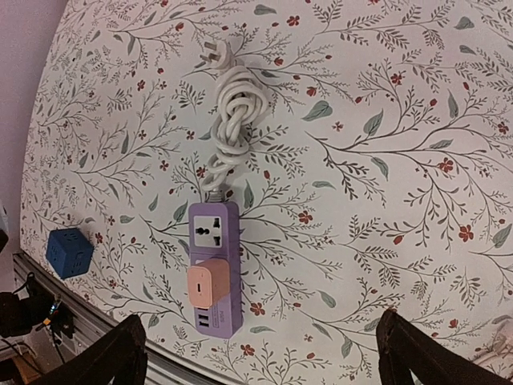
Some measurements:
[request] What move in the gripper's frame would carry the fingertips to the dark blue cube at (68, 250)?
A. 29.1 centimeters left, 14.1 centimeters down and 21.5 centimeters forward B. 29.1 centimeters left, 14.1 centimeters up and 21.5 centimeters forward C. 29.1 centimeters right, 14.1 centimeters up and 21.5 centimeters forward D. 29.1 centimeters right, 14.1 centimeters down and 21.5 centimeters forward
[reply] A
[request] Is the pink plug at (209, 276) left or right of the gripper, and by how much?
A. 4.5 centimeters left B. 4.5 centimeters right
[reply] A
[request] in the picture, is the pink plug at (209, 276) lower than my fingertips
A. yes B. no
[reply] B
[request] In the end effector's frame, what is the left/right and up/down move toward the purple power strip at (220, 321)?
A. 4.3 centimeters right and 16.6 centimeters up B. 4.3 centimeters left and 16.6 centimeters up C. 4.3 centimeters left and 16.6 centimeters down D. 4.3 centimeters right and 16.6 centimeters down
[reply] C
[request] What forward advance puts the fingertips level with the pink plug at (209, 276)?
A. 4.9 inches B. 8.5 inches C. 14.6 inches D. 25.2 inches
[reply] A
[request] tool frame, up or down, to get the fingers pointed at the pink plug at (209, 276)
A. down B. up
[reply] A
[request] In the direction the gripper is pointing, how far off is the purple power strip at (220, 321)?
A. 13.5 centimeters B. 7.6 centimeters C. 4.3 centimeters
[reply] A
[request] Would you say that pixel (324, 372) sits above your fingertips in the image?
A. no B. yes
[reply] A
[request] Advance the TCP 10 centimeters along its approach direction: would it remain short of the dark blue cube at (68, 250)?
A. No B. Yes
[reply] B
